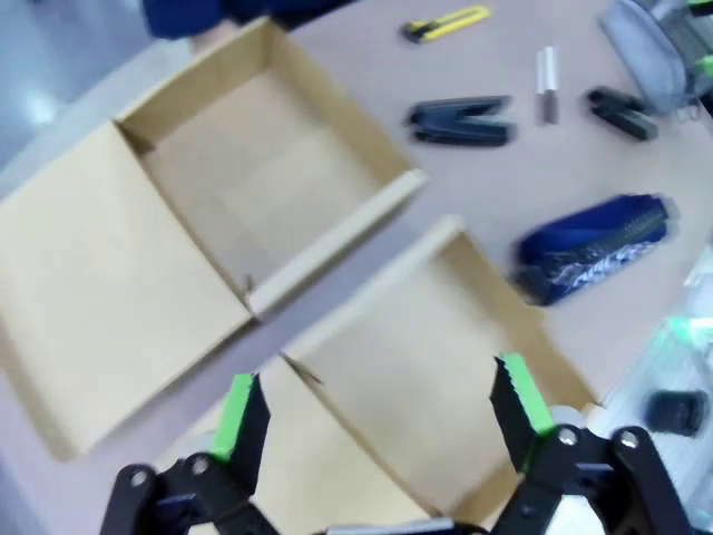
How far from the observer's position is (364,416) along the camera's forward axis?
37.4 cm

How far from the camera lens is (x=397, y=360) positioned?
1.269 feet

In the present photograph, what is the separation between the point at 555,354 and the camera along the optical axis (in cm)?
33.7

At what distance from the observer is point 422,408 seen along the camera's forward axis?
381mm

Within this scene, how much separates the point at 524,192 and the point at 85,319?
45.8cm

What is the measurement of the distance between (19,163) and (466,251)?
570 millimetres

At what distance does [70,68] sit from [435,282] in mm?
1446

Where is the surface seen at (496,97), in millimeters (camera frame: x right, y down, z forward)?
(164, -206, 425)

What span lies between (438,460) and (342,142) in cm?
34.5

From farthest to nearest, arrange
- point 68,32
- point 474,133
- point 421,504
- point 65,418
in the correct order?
1. point 68,32
2. point 474,133
3. point 421,504
4. point 65,418

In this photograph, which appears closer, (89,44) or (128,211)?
(128,211)

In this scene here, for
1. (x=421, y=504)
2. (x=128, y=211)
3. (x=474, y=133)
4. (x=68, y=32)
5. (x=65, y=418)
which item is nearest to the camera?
(x=65, y=418)

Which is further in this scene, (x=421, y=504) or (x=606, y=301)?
(x=606, y=301)

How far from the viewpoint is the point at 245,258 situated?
0.388 m

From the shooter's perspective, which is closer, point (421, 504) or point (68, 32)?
point (421, 504)

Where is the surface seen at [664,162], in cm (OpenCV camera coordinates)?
(47.7, -17.2, 47.9)

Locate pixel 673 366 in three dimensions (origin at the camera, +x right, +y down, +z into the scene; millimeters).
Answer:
(598, 175, 580)

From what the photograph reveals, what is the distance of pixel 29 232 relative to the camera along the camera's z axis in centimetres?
26.3

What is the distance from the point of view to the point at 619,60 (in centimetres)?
50.4

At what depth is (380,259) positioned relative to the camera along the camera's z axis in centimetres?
40.4

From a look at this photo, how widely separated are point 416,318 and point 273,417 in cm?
17.5

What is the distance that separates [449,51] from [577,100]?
196 millimetres

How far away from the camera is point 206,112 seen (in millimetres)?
411
